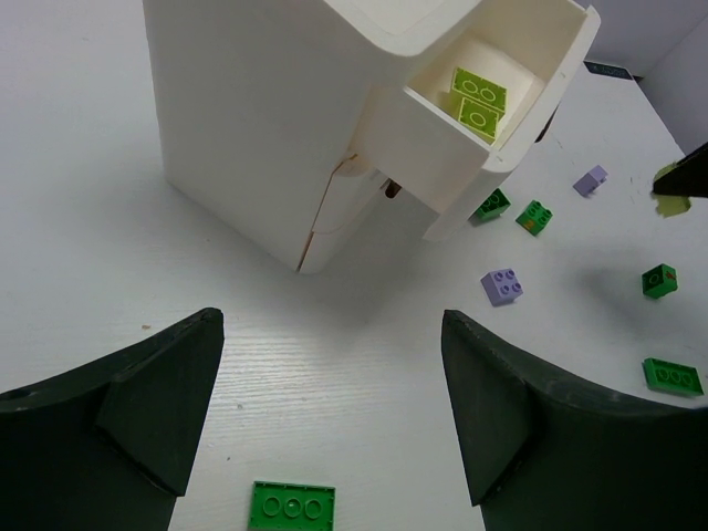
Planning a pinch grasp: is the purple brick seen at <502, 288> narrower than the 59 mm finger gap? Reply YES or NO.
YES.

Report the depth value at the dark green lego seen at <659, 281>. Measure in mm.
In this image, the depth of the dark green lego seen at <659, 281> is roughly 536 mm.

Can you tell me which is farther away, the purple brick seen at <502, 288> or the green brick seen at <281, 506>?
Of the purple brick seen at <502, 288> and the green brick seen at <281, 506>, the one sitting further away is the purple brick.

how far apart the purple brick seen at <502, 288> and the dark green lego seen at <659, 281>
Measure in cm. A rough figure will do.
The distance from the purple brick seen at <502, 288> to the dark green lego seen at <659, 281> is 23 cm.

